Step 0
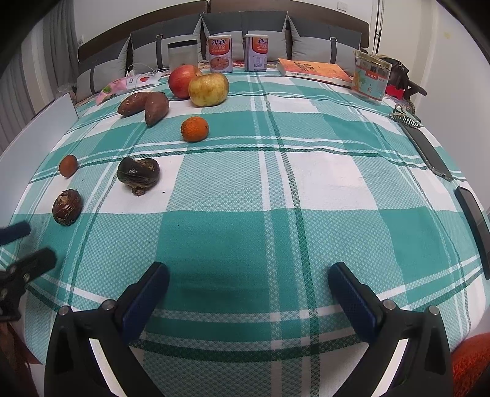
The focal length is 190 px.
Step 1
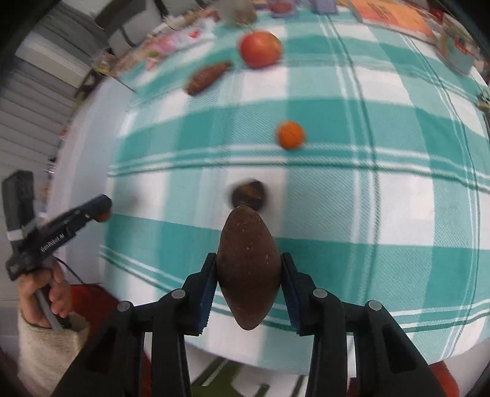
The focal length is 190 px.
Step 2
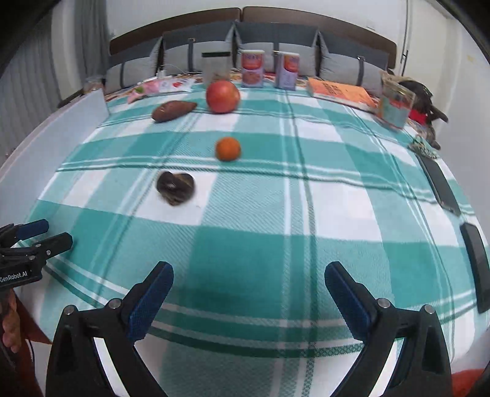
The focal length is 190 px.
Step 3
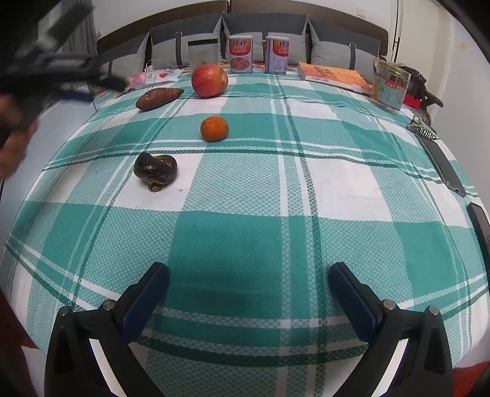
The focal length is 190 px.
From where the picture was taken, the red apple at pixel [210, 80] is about 10 inches away.
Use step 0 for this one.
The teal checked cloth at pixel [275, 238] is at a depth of 5 inches.
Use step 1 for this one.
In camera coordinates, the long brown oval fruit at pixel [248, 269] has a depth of 4 inches.
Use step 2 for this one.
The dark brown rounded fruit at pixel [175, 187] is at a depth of 6 inches.
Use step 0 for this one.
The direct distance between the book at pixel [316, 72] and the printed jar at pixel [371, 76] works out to 6 inches.
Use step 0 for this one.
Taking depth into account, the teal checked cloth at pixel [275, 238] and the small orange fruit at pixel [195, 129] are 6 inches apart.
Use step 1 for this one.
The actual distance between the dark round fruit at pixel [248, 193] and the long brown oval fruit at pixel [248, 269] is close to 4 inches.
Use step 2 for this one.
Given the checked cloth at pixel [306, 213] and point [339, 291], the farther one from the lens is the checked cloth at pixel [306, 213].
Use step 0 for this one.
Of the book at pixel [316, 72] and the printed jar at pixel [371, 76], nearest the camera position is the printed jar.
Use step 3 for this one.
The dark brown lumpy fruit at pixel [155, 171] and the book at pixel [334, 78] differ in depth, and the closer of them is the dark brown lumpy fruit.
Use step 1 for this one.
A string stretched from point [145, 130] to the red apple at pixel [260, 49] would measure 11 inches.
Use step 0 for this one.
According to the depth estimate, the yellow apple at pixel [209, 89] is 9 inches from the camera.
